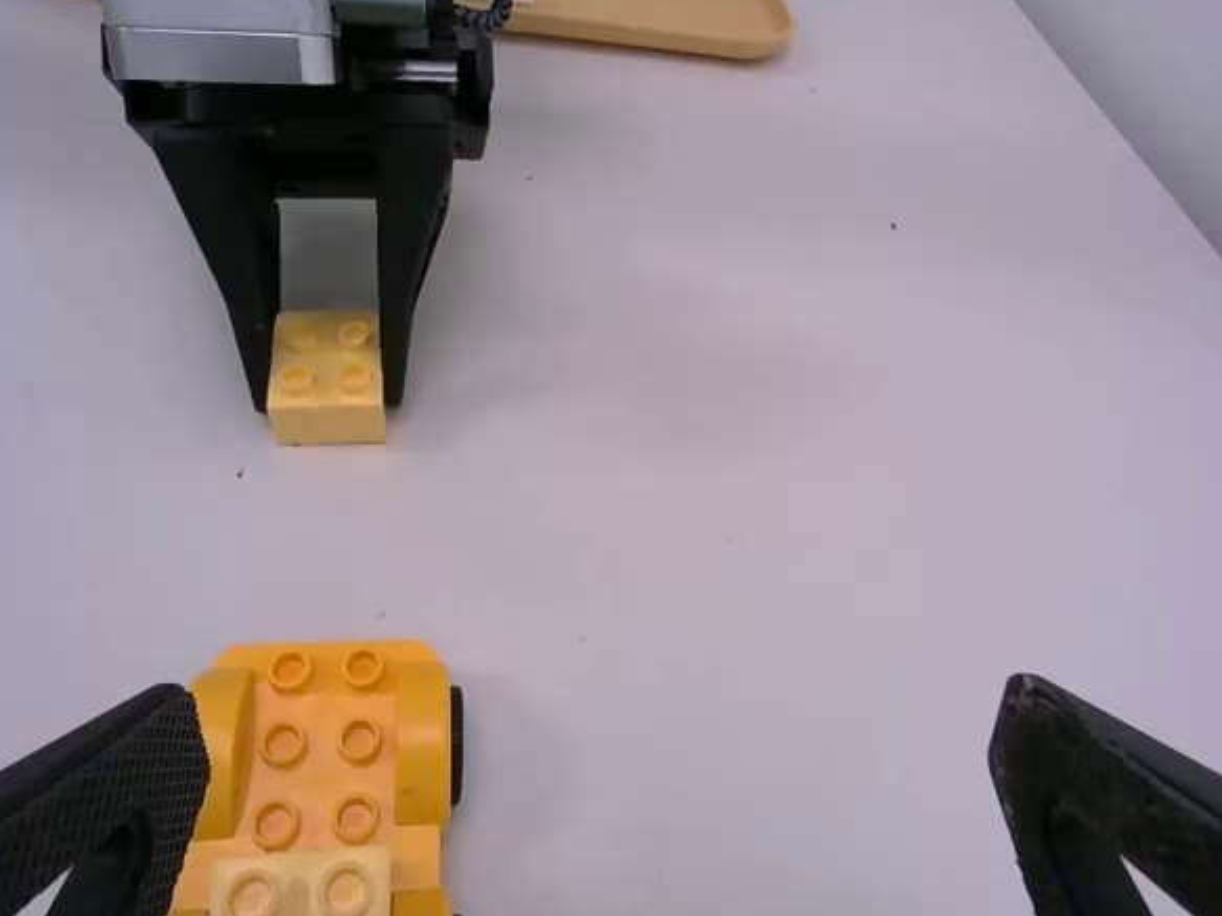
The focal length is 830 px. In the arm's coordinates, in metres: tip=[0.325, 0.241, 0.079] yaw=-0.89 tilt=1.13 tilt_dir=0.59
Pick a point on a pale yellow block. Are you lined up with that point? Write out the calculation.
Pale yellow block: pixel (304, 887)
Spot straight below the gripper: (496, 894)
Offset right in the picture ~ -0.038 m
Offset up in the picture ~ -0.005 m
Picture right, in the arm's axes = (cos(yaw), sin(yaw)) = (cos(-0.89), sin(-0.89)) = (0.629, -0.777)
Picture up, in the arm's axes = (-sin(yaw), cos(yaw)) = (0.777, 0.629)
Move = offset right * picture right + offset up * picture up = -0.038 * (0.629, -0.777) + (-0.005) * (0.777, 0.629) = (-0.028, 0.026) m
New position = tip + move = (0.325, 0.241) + (-0.028, 0.026) = (0.297, 0.267) m
Length of the move = sqrt((-0.028)**2 + 0.026**2) = 0.038 m
Lined up (within 0.02 m)? 0.038 >= 0.02, so no
